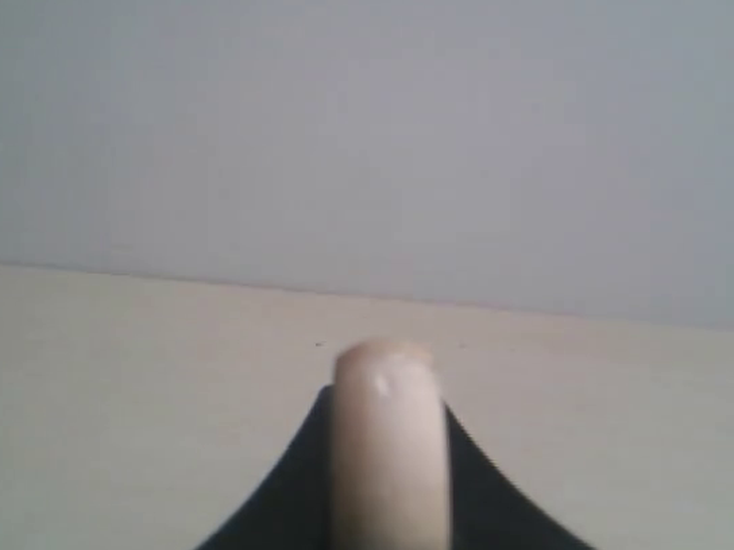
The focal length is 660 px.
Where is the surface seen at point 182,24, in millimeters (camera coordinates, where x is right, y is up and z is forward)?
(-117, 159, 420)

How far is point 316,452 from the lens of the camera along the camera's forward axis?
93 mm

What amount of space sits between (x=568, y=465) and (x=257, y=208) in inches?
11.53

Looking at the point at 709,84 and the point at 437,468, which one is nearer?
the point at 437,468

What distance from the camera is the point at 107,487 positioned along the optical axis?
1.432 ft

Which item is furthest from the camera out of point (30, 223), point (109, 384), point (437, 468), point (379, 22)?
point (30, 223)

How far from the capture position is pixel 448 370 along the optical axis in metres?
0.512

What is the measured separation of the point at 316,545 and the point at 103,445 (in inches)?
17.14

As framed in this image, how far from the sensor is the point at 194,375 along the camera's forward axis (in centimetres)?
50.9

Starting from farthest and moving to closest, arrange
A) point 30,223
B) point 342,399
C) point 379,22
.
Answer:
point 30,223
point 379,22
point 342,399

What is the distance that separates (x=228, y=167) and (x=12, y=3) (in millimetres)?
172

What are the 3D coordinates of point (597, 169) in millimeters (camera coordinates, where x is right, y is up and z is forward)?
(157, 73, 454)

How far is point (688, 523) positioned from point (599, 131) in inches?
9.87

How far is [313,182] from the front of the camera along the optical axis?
49.6cm

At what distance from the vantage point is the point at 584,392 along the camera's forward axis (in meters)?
0.496

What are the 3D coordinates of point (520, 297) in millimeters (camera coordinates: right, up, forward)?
(126, -18, 548)

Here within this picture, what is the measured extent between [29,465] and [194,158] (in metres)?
0.238

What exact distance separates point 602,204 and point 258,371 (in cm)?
28.2

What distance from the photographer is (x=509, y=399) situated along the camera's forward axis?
490 millimetres

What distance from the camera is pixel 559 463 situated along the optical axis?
44.9 centimetres

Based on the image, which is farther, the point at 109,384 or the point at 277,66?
the point at 109,384

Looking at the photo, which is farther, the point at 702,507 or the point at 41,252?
the point at 41,252

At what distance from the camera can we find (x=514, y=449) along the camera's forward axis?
45.8cm
